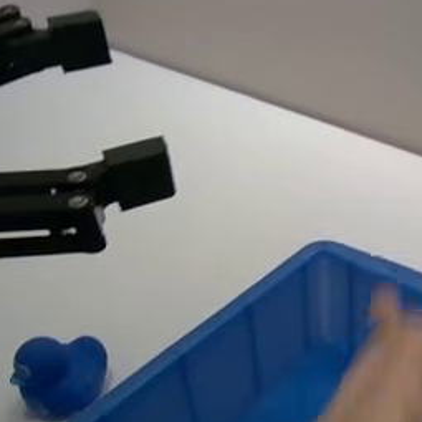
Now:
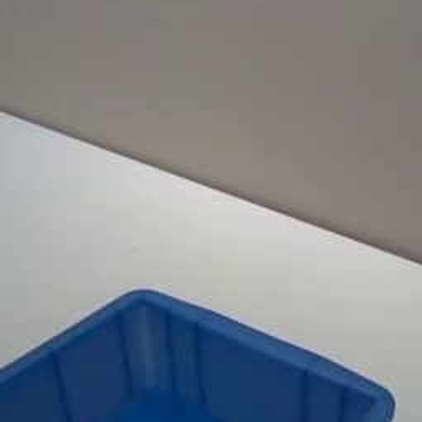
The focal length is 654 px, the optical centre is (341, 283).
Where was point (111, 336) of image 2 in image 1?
[295, 288]
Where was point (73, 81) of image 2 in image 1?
[205, 23]
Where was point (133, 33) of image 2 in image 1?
out of view
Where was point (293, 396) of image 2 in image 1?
out of view
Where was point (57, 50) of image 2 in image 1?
out of view
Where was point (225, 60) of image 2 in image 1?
out of view
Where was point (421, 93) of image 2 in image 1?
out of view
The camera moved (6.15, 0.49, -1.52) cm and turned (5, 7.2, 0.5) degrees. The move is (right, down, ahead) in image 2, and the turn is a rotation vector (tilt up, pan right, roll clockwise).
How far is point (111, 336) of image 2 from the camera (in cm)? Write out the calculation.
In image 1: (295, 288)
Lens distortion: small
With the camera's turn undone = (295, 288) rotated by (-5, -7.2, -0.5) degrees = (211, 347)
Disparity in x = 211 - 111 = 100 px
Pixels from centre = 211 - 341 = -130 px
Depth = (focal length · move right - pixels from centre · move ahead) / disparity = (654 · 6.15 - (-130) · (-1.52)) / 100 = (4022.1 - 197.6) / 100 = 3824.5 / 100 = 38.2 cm
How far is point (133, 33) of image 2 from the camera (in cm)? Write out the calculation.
In image 1: out of view, so can't triangulate
Depth ≈ 66.7 cm
